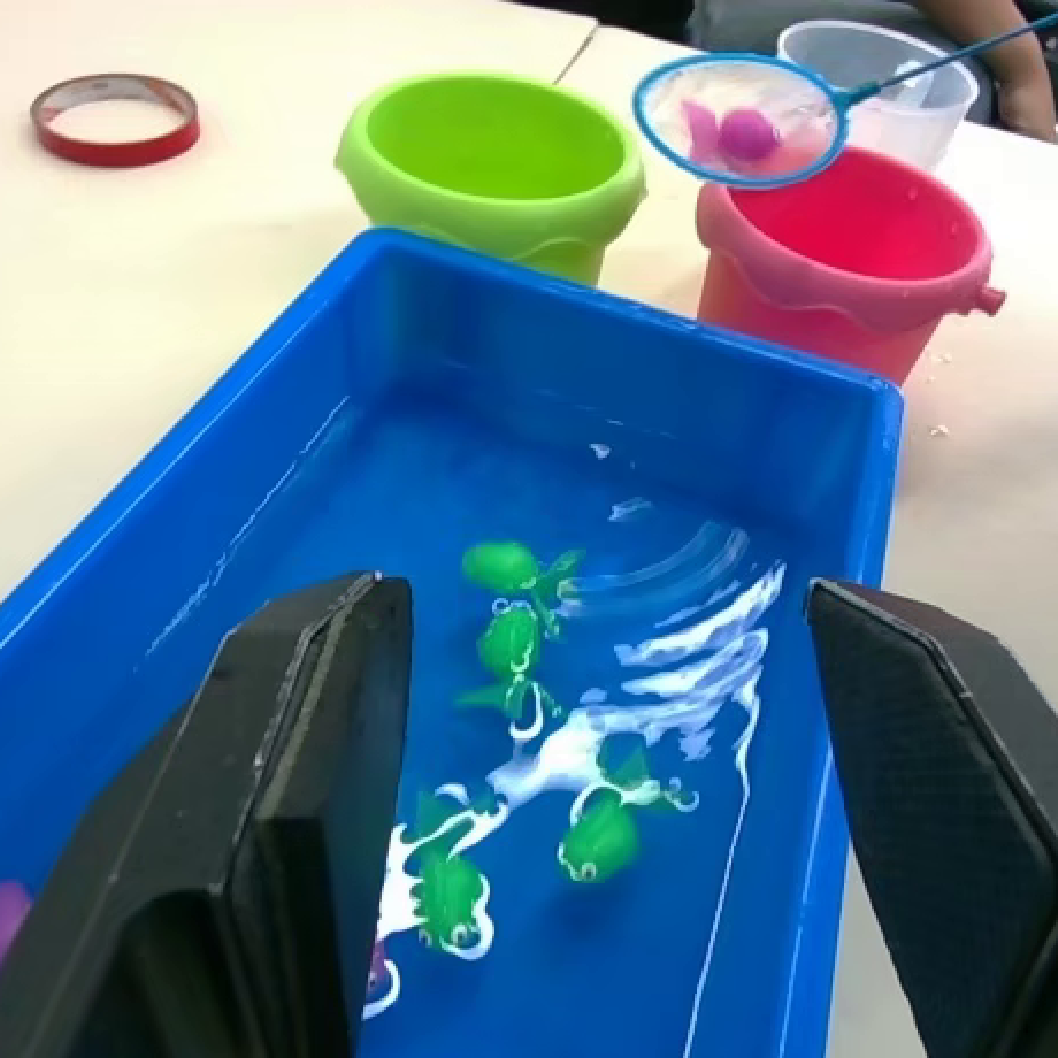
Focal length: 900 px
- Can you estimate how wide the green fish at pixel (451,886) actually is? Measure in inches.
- 0.6 in
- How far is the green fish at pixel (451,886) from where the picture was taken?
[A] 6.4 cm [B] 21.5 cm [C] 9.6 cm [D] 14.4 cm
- B
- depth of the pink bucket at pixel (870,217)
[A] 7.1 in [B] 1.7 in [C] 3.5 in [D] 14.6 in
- D
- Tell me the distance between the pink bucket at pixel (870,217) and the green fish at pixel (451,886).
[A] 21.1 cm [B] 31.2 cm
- B
